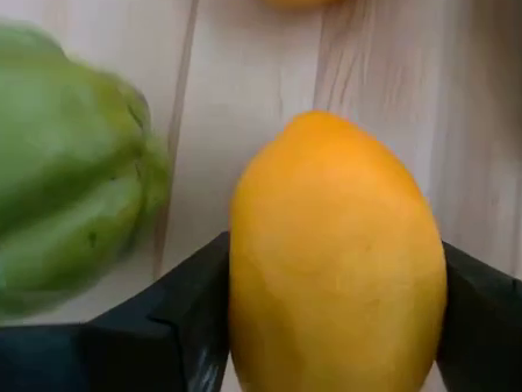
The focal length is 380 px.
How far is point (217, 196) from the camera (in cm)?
13.1
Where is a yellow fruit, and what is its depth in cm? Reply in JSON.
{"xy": [336, 241], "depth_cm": 7.6}
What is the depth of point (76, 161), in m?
0.078
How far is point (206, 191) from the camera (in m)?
0.131
